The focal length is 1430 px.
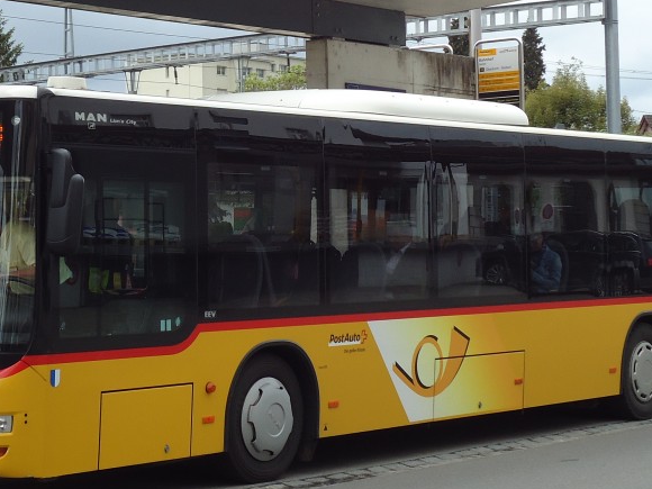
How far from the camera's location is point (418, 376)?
1208 centimetres

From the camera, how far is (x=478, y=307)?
41.8 ft

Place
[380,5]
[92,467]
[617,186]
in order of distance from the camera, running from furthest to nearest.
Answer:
[380,5], [617,186], [92,467]

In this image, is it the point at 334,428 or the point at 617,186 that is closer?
the point at 334,428

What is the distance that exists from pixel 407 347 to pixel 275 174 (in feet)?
6.76

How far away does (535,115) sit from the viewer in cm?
6967

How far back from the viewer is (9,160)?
9167mm

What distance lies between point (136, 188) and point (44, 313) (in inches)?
48.6

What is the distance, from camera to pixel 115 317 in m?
9.62

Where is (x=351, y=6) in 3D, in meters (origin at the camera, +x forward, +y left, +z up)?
(17.15, -0.31, 2.86)

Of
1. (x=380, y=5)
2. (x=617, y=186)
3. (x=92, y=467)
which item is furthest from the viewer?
(x=380, y=5)

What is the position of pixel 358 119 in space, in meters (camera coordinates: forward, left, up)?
(11.68, -0.26, 1.02)

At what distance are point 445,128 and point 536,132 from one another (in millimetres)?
1446

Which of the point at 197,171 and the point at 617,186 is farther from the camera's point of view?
the point at 617,186

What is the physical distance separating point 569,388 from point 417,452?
1972 mm

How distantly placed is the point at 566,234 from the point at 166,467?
178 inches

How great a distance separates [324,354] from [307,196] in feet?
4.05

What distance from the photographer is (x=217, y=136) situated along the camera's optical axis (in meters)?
10.5

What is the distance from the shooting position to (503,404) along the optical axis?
13040mm

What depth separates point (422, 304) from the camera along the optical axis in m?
12.1

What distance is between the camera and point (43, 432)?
9.05 metres

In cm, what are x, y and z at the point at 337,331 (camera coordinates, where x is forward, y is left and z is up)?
(1129, -9, -67)

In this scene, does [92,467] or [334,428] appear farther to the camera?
[334,428]
